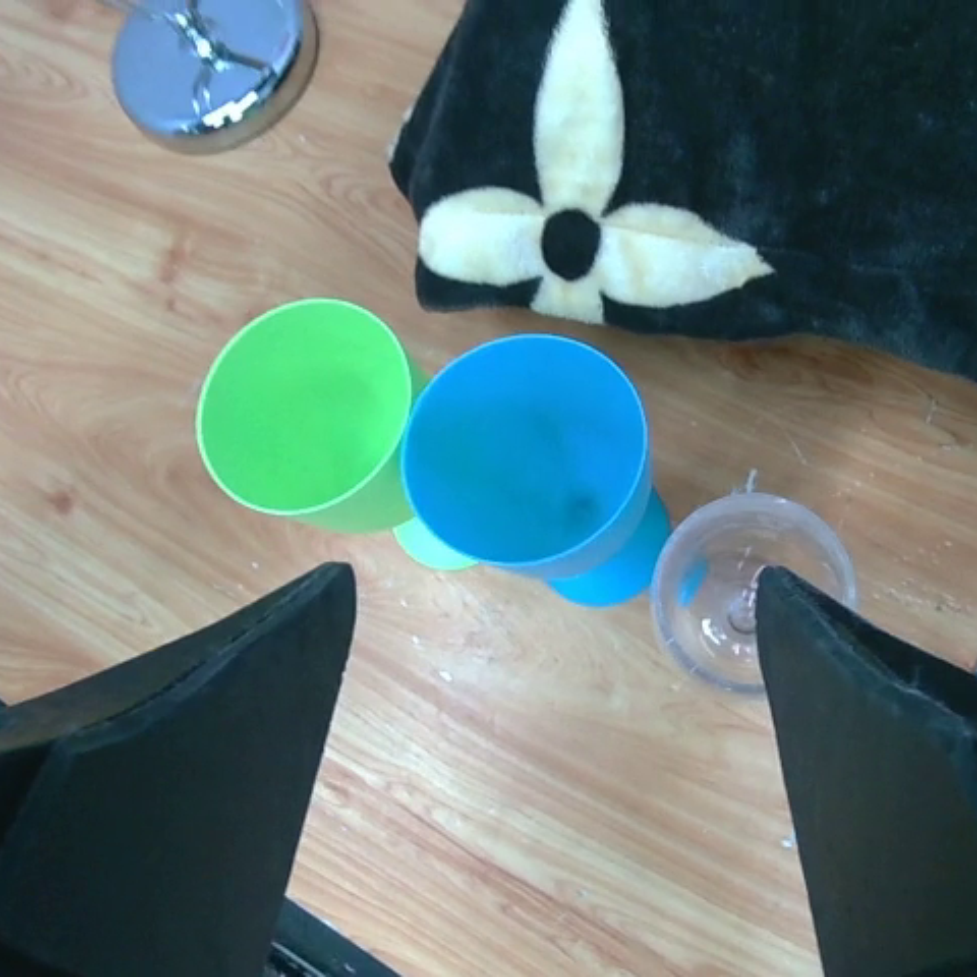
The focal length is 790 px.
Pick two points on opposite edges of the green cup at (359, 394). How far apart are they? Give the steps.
Actual size ≈ 7.7 cm
Opposite edges: (319, 526), (382, 324)
Size in the image = sqrt((382 - 319)^2 + (526 - 324)^2) = 212 px
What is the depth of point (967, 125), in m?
0.243
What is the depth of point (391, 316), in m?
0.481
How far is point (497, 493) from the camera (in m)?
0.326
